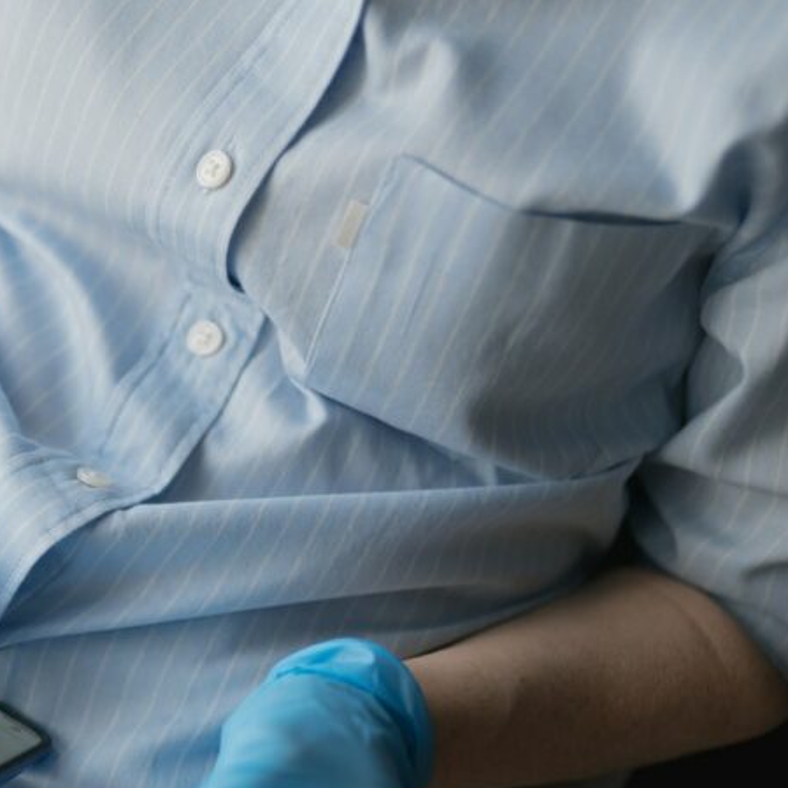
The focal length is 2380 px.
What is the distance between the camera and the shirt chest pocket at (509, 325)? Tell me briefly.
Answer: 76.6 centimeters or so.
